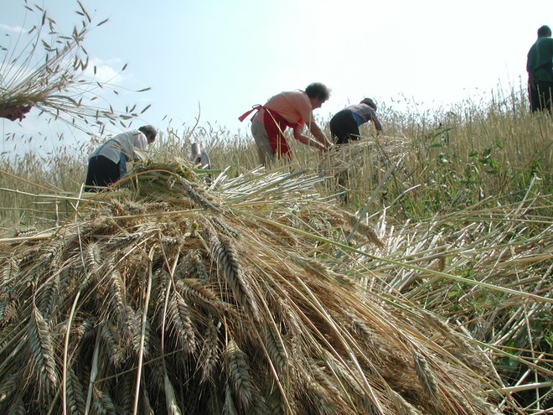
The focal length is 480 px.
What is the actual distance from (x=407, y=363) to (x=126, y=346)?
65cm

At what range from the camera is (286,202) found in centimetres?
183

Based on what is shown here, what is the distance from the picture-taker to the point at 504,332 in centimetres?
177

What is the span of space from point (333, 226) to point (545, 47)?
6274mm

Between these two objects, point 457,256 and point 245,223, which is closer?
point 245,223

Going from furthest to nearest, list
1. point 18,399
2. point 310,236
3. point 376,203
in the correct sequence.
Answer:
point 376,203, point 310,236, point 18,399

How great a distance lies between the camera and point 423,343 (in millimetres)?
1189

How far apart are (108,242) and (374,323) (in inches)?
29.0

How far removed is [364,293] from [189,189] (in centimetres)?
55

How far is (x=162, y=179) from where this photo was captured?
1772 millimetres

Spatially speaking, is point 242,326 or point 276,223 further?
point 276,223

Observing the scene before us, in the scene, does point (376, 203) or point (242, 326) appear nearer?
point (242, 326)

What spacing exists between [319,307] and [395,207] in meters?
1.92

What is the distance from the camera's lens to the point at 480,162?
2.97 m

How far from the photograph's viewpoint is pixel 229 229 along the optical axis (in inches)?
52.3

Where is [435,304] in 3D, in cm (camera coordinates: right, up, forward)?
(60, -37, 179)

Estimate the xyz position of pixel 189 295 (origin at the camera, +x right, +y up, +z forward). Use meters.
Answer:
(-0.21, -0.21, 1.16)

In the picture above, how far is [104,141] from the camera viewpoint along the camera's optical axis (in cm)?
202

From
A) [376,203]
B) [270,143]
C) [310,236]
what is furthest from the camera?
[270,143]

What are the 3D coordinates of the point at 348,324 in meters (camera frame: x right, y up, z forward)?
(0.18, -0.29, 1.19)

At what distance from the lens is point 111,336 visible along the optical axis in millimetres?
1074

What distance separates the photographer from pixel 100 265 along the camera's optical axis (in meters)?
1.24

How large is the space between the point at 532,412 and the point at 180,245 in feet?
3.79
